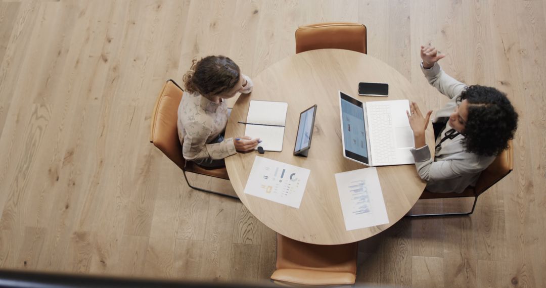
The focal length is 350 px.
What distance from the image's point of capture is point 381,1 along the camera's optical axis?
2.88 m

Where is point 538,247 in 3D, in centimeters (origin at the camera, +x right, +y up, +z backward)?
(167, -66, -221)

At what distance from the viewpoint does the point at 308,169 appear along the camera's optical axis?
1.77m

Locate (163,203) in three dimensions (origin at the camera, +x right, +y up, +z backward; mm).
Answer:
(-805, -440, -2576)

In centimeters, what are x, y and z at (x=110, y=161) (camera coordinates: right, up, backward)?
(-126, -14, -271)

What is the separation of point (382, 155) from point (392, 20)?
1.57m

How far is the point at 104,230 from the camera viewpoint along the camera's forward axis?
255cm

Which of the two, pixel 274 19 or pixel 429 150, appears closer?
pixel 429 150

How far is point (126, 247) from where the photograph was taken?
2496 millimetres

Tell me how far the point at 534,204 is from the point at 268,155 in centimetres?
183

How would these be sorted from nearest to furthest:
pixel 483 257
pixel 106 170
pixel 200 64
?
pixel 200 64 < pixel 483 257 < pixel 106 170

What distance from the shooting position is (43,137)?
9.27 ft

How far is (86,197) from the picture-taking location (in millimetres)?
2639

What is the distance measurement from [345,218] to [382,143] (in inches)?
16.5

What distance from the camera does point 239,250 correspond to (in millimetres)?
2418

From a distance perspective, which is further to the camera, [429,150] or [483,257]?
[483,257]

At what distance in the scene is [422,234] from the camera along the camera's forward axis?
232cm

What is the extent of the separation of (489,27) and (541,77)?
53cm

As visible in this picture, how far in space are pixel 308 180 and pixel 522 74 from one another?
197 centimetres

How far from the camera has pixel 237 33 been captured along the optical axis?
2.95 metres

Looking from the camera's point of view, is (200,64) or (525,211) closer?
(200,64)

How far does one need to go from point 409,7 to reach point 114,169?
2.67 m

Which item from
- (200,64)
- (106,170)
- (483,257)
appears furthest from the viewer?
(106,170)
